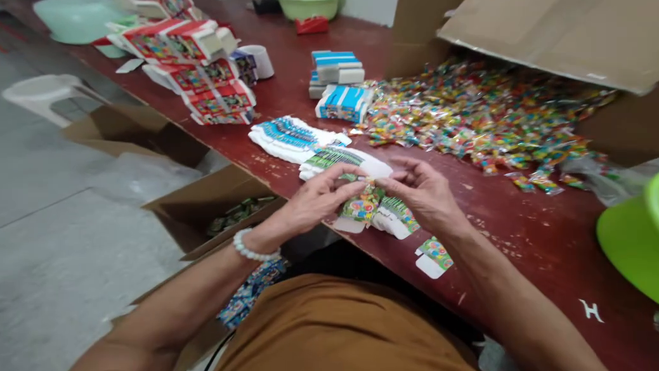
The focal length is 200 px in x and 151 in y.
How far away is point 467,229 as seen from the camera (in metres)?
0.203

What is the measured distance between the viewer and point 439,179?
0.743 feet

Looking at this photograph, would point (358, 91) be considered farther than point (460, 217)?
Yes

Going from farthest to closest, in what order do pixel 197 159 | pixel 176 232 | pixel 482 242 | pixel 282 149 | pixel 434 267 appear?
1. pixel 197 159
2. pixel 176 232
3. pixel 282 149
4. pixel 434 267
5. pixel 482 242

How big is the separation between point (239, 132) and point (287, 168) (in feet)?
0.681

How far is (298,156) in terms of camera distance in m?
0.467

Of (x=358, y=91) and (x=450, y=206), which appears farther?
(x=358, y=91)

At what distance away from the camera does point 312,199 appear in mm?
229

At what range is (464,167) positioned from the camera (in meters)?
0.439

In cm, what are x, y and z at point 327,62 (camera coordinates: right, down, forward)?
(-0.4, -43.6, 52.5)

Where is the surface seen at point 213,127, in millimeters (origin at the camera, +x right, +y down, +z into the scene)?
(-306, -208, 568)

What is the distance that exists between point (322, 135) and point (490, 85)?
17.94 inches

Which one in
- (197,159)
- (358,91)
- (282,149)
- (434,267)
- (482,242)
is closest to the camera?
(482,242)

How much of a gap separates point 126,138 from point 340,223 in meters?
1.446

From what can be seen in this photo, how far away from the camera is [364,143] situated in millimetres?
500

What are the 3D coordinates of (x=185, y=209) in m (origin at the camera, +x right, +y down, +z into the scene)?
(-0.584, 0.131, 0.900)

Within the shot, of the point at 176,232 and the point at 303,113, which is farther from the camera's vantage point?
the point at 176,232

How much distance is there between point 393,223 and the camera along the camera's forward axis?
35.5cm

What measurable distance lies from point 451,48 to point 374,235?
706 millimetres

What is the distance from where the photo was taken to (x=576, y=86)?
396 mm

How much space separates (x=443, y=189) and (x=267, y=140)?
417 millimetres

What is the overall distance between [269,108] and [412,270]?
2.142 ft

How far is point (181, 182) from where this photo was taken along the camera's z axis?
120.3cm
